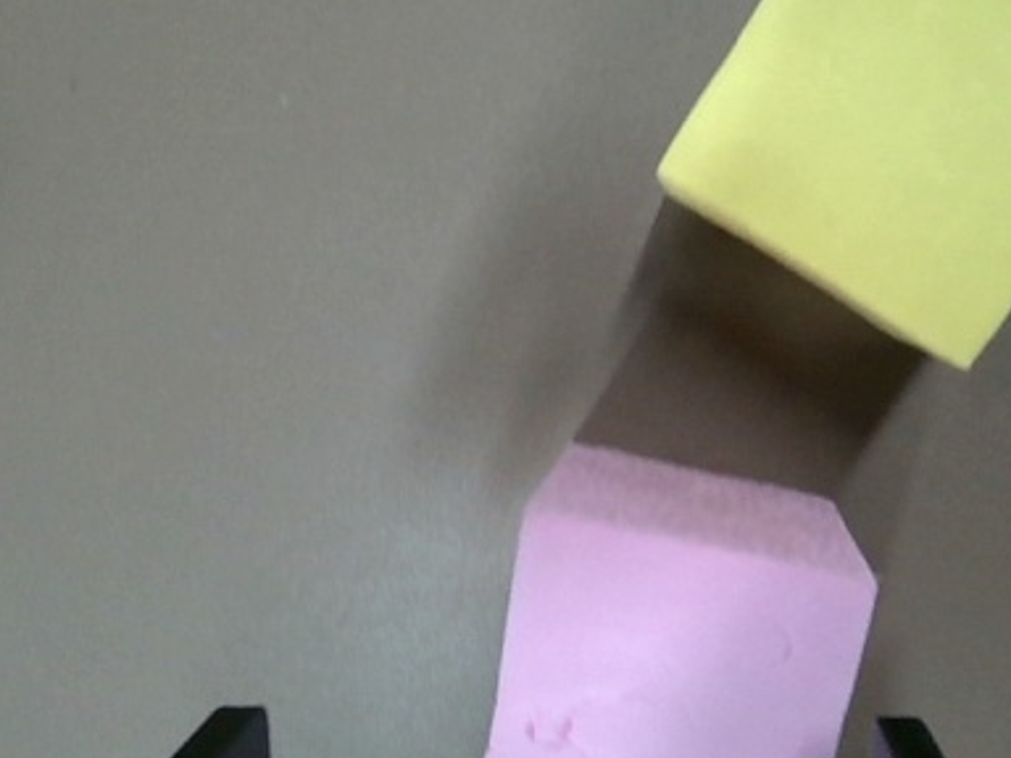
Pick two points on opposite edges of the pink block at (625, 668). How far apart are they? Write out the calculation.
Physical size ≈ 5.8 cm
Edge pixels: (508, 642), (842, 716)
Size in pixels = √((842 - 508)² + (716 - 642)²) = 342 px
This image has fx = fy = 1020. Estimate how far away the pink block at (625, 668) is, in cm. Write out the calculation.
Depth = focal length · physical size / size in pixels = 1020 · 5.8 / 342 = 17.3 cm
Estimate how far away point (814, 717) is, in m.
0.172
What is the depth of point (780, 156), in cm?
15.8
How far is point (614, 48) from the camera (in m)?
0.216
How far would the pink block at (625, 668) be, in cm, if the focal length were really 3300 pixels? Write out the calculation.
Depth = focal length · physical size / size in pixels = 3300 · 5.8 / 342 = 56.0 cm
